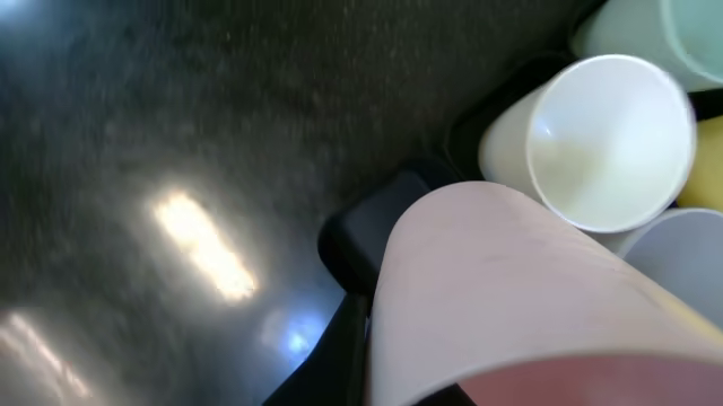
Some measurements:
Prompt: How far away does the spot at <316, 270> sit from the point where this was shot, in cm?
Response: Around 23.7 cm

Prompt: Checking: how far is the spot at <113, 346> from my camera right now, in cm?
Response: Around 23.4 cm

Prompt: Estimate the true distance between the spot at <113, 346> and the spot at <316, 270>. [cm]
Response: Around 14.0 cm

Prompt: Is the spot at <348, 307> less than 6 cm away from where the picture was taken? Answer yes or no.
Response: No

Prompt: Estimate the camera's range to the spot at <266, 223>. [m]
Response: Around 0.234 m

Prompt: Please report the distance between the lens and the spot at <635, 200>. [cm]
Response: Around 15.7 cm

